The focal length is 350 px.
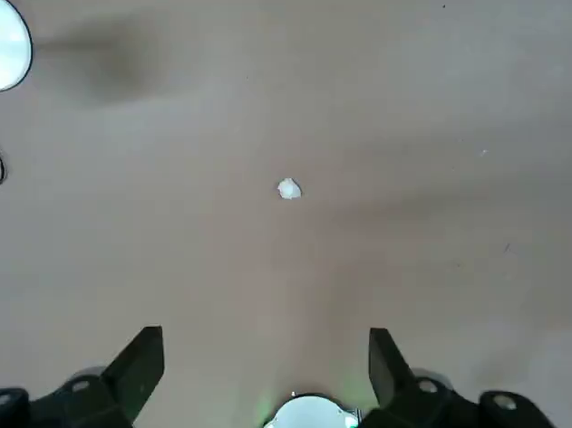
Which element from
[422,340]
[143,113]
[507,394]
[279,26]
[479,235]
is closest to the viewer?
[507,394]

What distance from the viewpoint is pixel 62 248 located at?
60.7 centimetres

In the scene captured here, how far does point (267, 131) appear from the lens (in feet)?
1.799

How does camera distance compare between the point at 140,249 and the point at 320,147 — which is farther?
the point at 140,249

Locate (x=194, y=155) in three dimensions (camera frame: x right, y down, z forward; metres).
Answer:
(-0.145, -0.093, 0.560)

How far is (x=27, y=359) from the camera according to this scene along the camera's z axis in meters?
0.670

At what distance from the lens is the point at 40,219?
594 mm

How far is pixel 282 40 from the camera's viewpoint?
0.513m

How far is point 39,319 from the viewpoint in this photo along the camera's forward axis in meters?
0.646

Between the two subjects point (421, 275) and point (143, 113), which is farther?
point (421, 275)

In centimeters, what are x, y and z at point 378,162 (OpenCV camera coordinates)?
(14.6, -8.2, 55.8)

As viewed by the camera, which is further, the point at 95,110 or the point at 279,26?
the point at 95,110

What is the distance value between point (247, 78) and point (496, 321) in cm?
60.4

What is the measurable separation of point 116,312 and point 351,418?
49.4 cm

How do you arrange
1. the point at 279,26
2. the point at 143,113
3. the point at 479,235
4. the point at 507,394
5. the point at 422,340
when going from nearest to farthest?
the point at 507,394, the point at 279,26, the point at 143,113, the point at 479,235, the point at 422,340

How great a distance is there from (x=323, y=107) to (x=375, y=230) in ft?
0.715

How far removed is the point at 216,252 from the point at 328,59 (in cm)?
35.7

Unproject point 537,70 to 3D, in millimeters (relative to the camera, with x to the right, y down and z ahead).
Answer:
(371, -213, 518)

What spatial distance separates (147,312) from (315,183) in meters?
0.386

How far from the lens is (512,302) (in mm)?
619

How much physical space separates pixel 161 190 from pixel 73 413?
0.523m

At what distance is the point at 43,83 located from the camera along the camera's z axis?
1.759ft

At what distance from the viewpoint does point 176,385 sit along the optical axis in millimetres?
680
